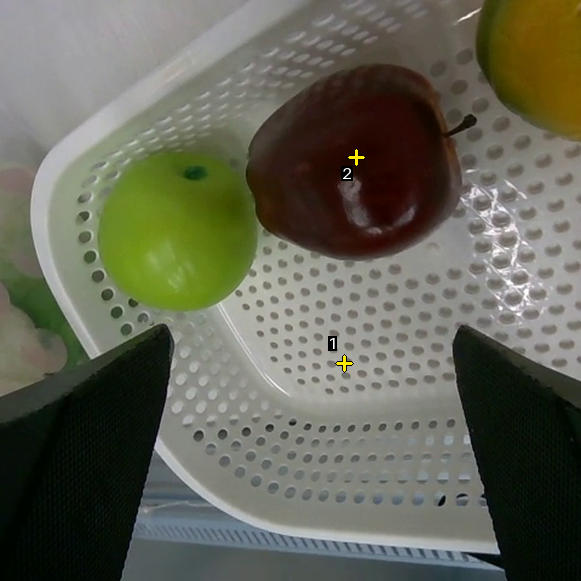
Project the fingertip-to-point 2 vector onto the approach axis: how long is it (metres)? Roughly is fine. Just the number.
0.06
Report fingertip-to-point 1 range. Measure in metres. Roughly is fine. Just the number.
0.16
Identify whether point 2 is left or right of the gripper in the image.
right
